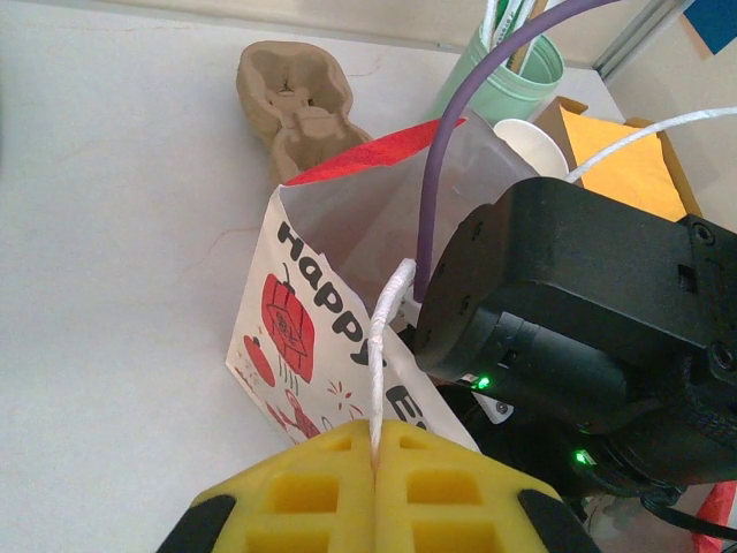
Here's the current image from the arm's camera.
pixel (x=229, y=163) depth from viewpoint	47.3 centimetres
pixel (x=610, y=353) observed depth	12.1 centimetres
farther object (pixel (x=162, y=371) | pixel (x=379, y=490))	Pixel (x=162, y=371)
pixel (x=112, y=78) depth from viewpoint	47.0 centimetres
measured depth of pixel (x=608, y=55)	84.1 centimetres
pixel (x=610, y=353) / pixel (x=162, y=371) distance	34.2 centimetres
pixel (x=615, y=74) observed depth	85.3 centimetres
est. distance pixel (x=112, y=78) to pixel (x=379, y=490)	54.3 centimetres
